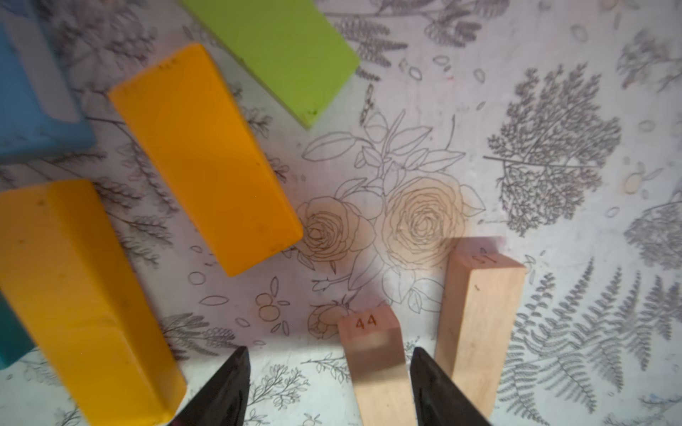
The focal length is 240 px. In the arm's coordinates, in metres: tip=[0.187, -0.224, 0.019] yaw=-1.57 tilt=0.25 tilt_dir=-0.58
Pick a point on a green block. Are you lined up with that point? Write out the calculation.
Green block: pixel (281, 47)
Spot straight below the gripper: (328, 334)
Error right in the picture ≈ -0.014 m
Error up in the picture ≈ 0.101 m
Picture right, in the arm's axes = (cos(yaw), sin(yaw)) = (cos(-1.57), sin(-1.57)) = (0.001, -1.000)
Picture up, in the arm's axes = (-sin(yaw), cos(yaw)) = (1.000, 0.001)
Move = error right × picture right + error up × picture up = -0.014 × (0.001, -1.000) + 0.101 × (1.000, 0.001) = (0.101, 0.014) m
Target = tip + move = (0.187, -0.224) + (0.101, 0.014) = (0.288, -0.210) m
Distance to move = √(0.101² + 0.014²) = 0.102 m
Lined up (within 0.02 m)? 0.102 ≥ 0.02, so no
